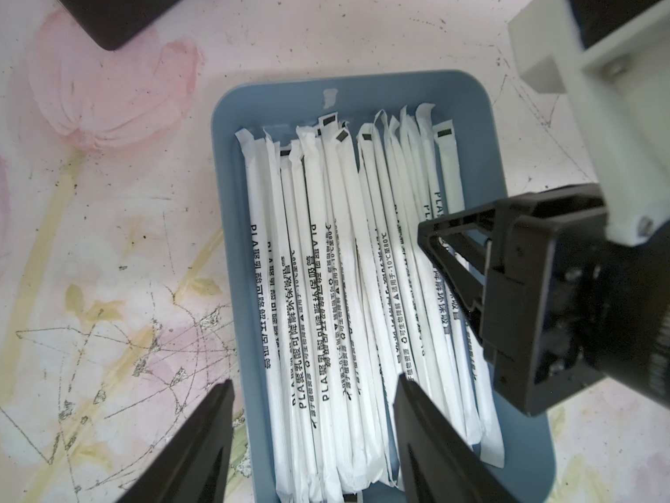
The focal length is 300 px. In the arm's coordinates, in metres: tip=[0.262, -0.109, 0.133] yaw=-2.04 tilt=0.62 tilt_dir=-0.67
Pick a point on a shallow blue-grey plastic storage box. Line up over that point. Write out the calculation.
Shallow blue-grey plastic storage box: at (273, 108)
Where the gripper would land: (293, 336)
Gap right in the picture ≈ -0.016 m
Gap up in the picture ≈ 0.143 m
Picture right, in the arm's axes = (cos(yaw), sin(yaw)) = (cos(-2.04), sin(-2.04)) = (-0.452, -0.892)
Picture up, in the arm's axes = (-sin(yaw), cos(yaw)) = (0.892, -0.452)
Move = gap right · picture right + gap up · picture up = -0.016 · (-0.452, -0.892) + 0.143 · (0.892, -0.452) = (0.135, -0.050) m
New position = tip + move = (0.262, -0.109) + (0.135, -0.050) = (0.397, -0.159) m
Distance to move = √(0.135² + (-0.050)²) = 0.144 m
Lined up before moving (within 0.02 m)? 0.144 ≥ 0.02, so no
